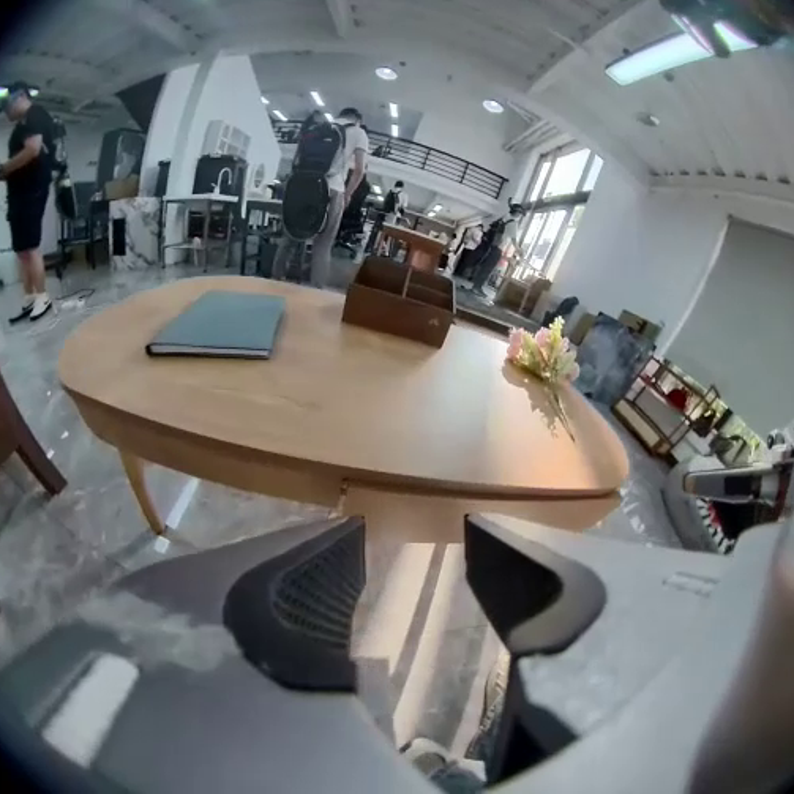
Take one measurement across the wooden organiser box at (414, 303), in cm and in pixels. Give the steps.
Physical size ≈ 18.5 cm
Edge pixels: (349, 285), (454, 314)
Size in the image = √((454 - 349)² + (314 - 285)²) = 109 px
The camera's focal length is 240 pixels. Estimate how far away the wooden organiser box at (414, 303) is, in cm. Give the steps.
Depth = focal length × physical size / size in the image = 240 × 18.5 / 109 = 40.7 cm
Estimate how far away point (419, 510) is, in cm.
19.5
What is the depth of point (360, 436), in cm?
20.0
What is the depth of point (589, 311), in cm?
260.2
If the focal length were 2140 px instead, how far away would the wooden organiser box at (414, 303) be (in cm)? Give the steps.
Depth = focal length × physical size / size in the image = 2140 × 18.5 / 109 = 363.2 cm
